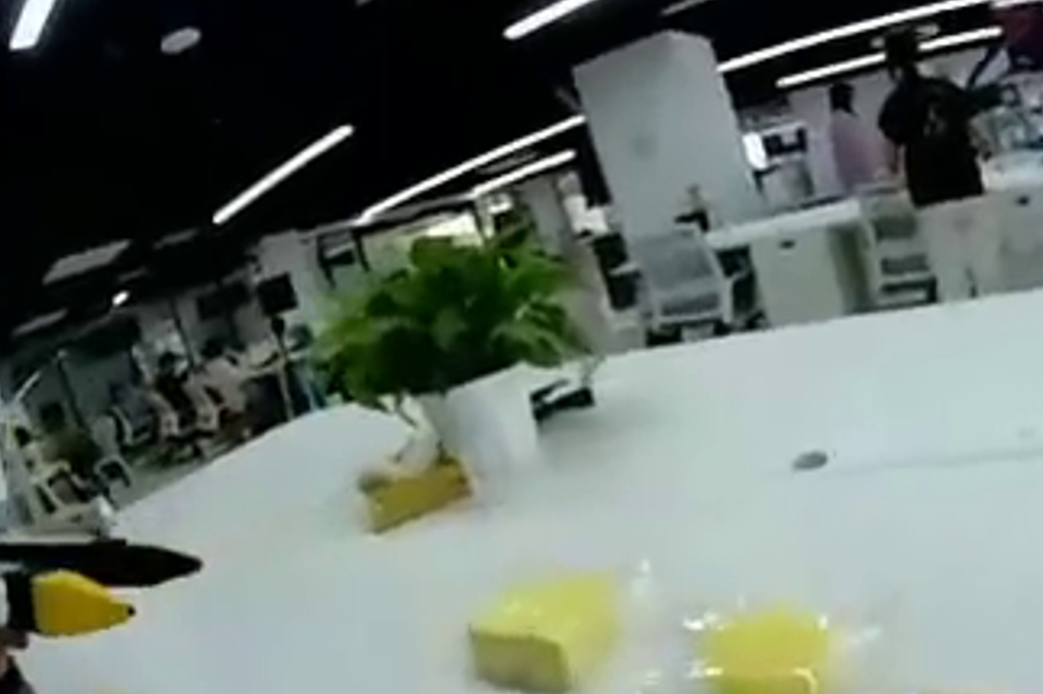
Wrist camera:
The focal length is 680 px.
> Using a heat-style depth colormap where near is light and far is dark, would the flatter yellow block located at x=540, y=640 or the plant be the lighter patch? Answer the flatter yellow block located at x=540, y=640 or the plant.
The flatter yellow block.
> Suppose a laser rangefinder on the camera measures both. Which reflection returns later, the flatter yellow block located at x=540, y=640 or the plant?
The plant.
